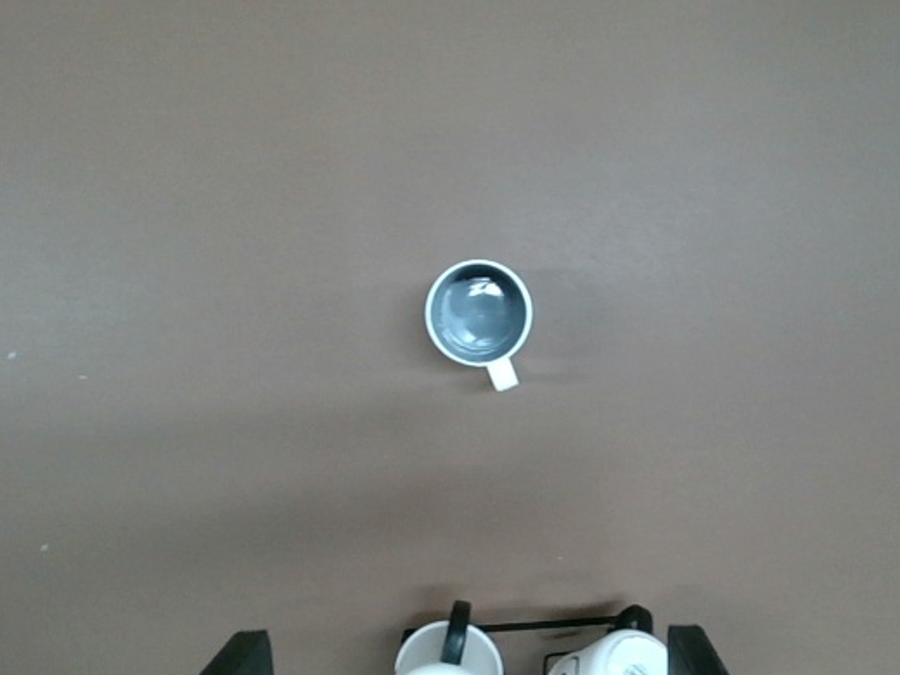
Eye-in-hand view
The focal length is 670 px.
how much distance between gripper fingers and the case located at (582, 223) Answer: I'd need a view that shows the case, and this one doesn't.
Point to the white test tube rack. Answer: No white test tube rack in view, so I can't say.
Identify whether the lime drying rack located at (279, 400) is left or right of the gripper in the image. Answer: I'd need a view that shows the lime drying rack, and this one doesn't.
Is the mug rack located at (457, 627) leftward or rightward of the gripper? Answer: left
